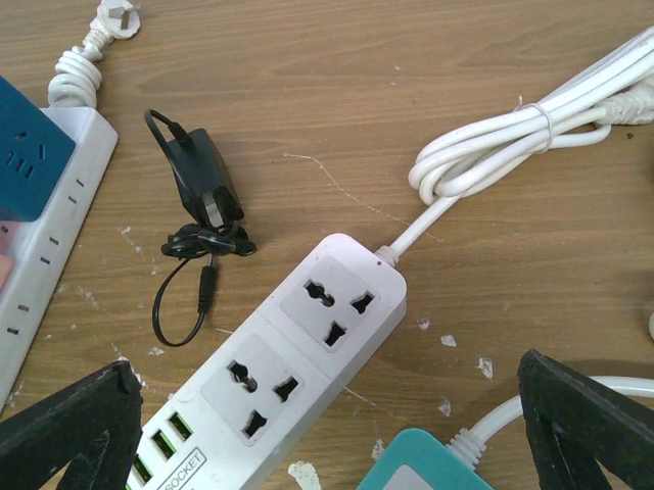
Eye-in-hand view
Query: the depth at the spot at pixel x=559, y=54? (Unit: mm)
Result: 266
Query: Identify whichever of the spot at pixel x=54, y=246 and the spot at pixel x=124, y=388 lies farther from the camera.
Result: spot at pixel x=54, y=246
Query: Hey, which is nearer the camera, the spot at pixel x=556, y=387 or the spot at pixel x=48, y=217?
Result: spot at pixel x=556, y=387
